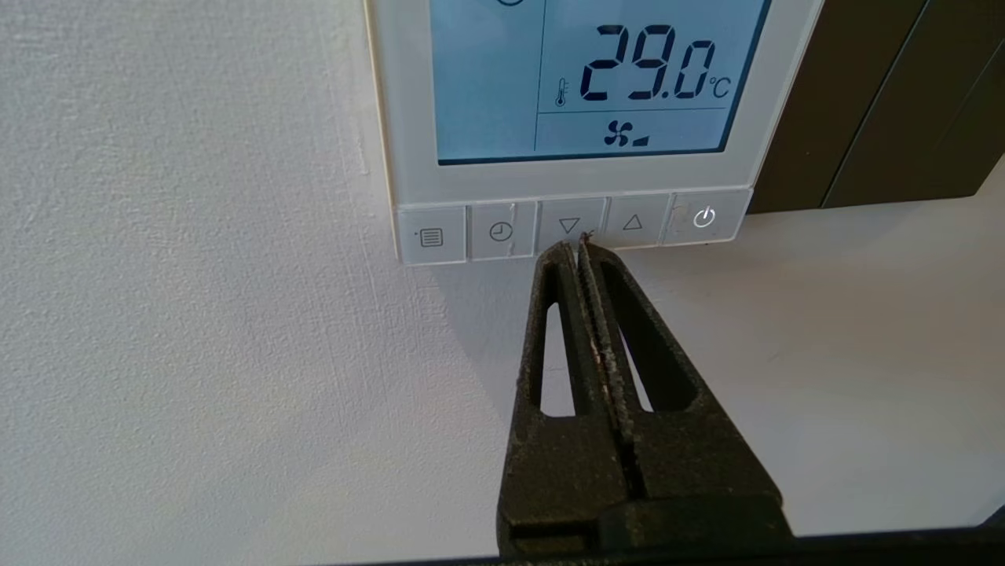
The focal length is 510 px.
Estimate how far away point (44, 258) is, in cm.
11.6
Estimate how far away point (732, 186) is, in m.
0.120
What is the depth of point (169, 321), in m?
0.134
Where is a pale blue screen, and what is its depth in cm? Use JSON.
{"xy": [487, 79], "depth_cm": 9.6}
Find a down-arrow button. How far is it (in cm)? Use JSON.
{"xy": [569, 225], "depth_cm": 11.8}
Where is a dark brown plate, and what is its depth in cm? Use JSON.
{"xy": [879, 103], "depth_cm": 12.2}
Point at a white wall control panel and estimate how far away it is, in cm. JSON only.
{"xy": [581, 177], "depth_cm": 11.3}
